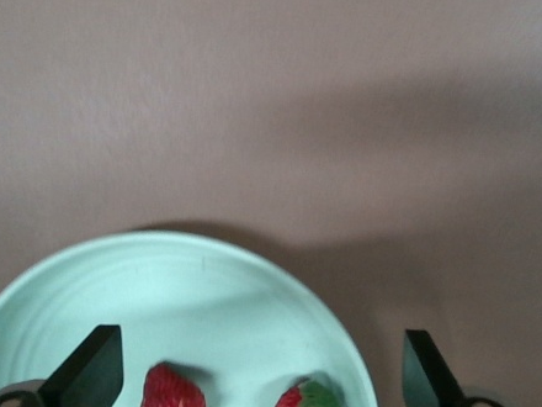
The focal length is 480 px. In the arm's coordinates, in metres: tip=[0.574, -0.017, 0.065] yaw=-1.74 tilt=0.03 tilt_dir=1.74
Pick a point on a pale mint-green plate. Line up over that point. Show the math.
Pale mint-green plate: pixel (141, 259)
Where the gripper would land: (274, 296)
Error right in the image: about -0.063 m
Error up in the image: about 0.019 m
Image right, in the arm's axes = (cos(yaw), sin(yaw)) = (cos(-1.74), sin(-1.74)) = (-0.168, -0.986)
Image up, in the arm's axes = (-sin(yaw), cos(yaw)) = (0.986, -0.168)
Move = error right * image right + error up * image up = -0.063 * (-0.168, -0.986) + 0.019 * (0.986, -0.168) = (0.029, 0.059) m
Goal = tip + move = (0.574, -0.017) + (0.029, 0.059) = (0.603, 0.042) m
Length of the move = sqrt(0.029^2 + 0.059^2) = 0.066 m
Lined up already (within 0.02 m)? 0.066 >= 0.02, so no
